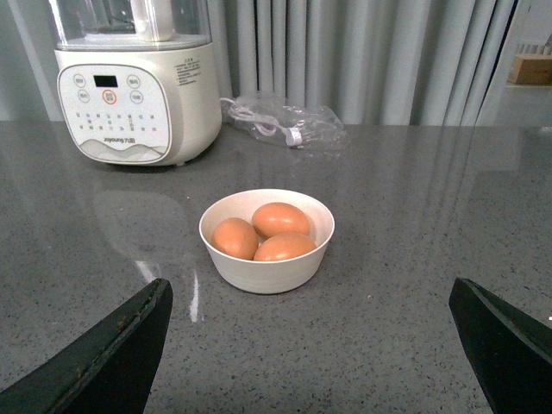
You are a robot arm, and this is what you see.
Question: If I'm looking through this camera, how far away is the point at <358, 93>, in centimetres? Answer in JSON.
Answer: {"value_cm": 70.2}

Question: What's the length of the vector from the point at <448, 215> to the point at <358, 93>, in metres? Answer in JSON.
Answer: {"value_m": 0.386}

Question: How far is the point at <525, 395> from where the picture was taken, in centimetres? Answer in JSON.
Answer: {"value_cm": 7.4}

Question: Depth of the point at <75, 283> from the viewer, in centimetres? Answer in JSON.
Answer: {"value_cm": 30.5}

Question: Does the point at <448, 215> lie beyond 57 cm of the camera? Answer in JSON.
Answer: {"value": false}

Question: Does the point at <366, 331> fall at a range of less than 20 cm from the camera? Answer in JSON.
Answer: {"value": false}

